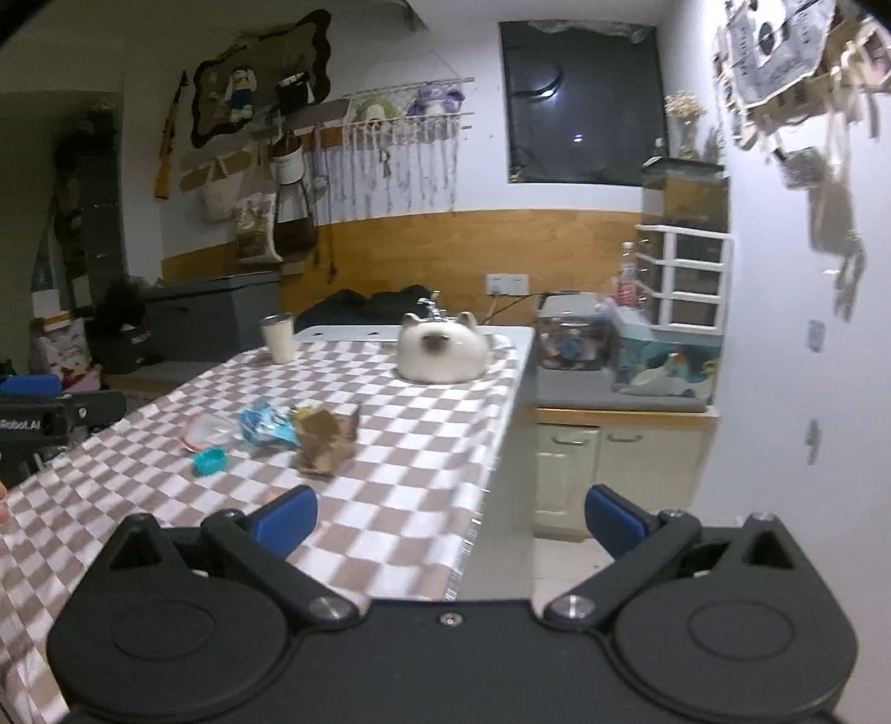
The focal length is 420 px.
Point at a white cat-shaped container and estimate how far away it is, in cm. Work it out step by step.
Location: (443, 354)
Edges: (397, 348), (489, 349)
Apparent size = √((489 − 397)² + (349 − 348)²) = 92 px
Actual size ≈ 17.3 cm
Depth = focal length × actual size / apparent size = 420 × 17.3 / 92 = 79.0 cm
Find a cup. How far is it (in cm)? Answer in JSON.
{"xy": [279, 337], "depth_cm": 90.4}
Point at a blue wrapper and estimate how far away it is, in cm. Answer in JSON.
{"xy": [268, 426], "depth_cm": 53.5}
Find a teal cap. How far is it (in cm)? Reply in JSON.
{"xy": [210, 461], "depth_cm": 50.1}
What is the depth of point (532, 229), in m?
1.58
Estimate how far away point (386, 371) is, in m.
0.83
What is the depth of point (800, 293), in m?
0.60
